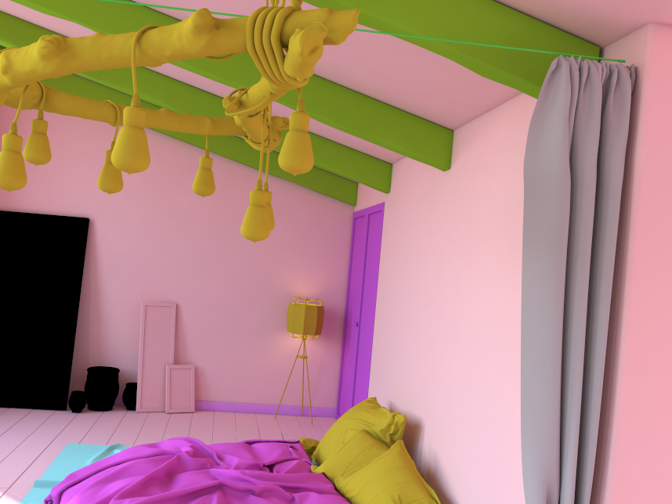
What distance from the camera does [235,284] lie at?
846cm

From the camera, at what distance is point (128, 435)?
6.93 metres

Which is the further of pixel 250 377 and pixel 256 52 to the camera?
pixel 250 377

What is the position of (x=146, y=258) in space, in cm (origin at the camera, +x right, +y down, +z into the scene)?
(-228, 8, 829)

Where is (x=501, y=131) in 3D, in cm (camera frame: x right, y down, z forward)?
(98, -71, 417)

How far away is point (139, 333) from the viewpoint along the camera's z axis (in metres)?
8.26

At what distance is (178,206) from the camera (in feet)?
27.4

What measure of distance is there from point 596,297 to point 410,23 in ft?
4.46

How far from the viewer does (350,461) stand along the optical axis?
16.0ft

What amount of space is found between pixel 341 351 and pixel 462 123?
4423 mm

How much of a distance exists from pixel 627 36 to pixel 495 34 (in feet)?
1.75

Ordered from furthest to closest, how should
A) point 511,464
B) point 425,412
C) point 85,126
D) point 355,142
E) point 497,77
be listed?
point 85,126 → point 355,142 → point 425,412 → point 511,464 → point 497,77

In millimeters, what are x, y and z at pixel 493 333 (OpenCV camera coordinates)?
(902, 471, 4002)

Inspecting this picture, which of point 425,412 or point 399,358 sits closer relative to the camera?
point 425,412

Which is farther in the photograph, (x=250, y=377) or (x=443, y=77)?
(x=250, y=377)

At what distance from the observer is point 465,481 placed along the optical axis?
420 centimetres

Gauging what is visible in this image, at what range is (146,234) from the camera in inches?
326

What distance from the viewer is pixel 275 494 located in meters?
4.34

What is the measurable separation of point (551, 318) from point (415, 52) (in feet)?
5.93

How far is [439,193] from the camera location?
5.25 m

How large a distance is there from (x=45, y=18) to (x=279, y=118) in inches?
153

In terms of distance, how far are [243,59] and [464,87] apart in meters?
1.59

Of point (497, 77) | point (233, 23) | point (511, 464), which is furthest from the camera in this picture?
point (511, 464)
